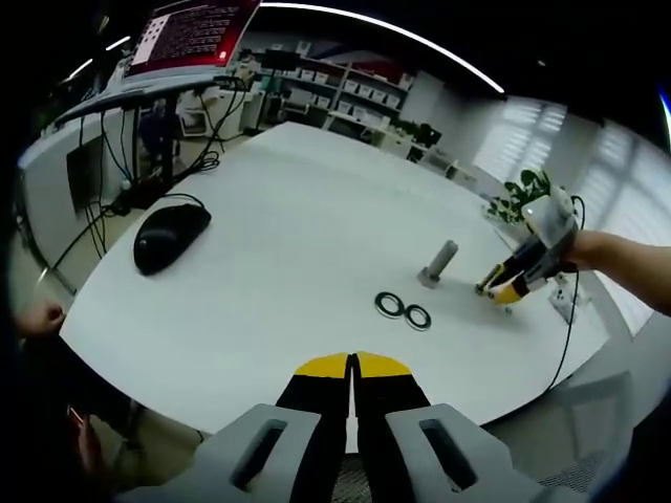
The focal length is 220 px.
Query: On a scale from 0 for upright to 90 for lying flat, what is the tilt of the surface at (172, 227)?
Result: 68 degrees.
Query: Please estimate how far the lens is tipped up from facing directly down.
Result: 53 degrees.
